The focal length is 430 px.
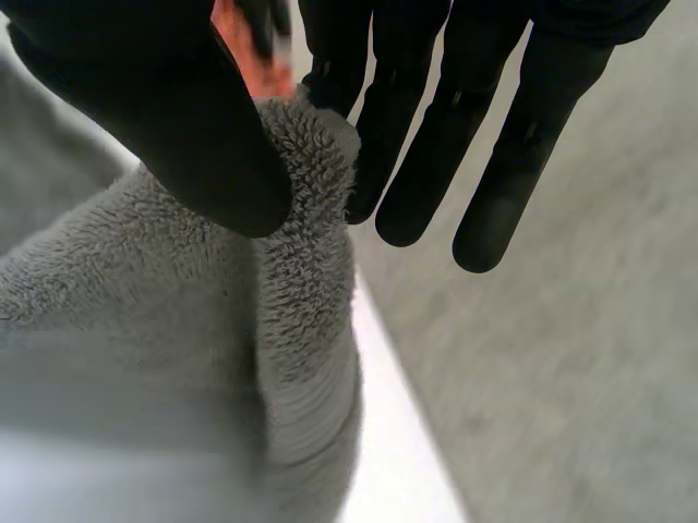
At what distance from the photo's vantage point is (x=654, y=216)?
0.517 metres

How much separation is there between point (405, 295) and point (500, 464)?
0.280 meters

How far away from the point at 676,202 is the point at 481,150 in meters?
0.271

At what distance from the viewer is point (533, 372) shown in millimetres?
570

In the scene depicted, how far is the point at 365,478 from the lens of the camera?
470mm

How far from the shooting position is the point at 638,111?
0.549 meters

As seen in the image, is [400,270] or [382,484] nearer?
[382,484]

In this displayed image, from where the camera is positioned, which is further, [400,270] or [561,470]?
[400,270]

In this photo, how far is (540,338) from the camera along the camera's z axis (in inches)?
22.59

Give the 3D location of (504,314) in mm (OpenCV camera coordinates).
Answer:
(227, 80, 610)

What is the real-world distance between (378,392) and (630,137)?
471 mm

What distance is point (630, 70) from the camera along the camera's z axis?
562mm

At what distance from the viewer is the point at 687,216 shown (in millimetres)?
496

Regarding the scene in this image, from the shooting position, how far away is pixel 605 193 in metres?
0.556

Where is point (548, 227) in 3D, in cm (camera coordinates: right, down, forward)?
(28.2, -4.3, 59.5)

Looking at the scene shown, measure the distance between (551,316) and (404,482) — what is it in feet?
0.939

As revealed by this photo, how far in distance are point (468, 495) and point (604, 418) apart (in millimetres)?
210

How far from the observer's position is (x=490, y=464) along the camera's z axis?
58.1 centimetres

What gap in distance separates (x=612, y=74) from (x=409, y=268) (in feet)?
1.299

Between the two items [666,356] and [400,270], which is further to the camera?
[400,270]

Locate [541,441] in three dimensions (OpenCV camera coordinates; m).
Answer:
(0.252, 0.237, 0.548)
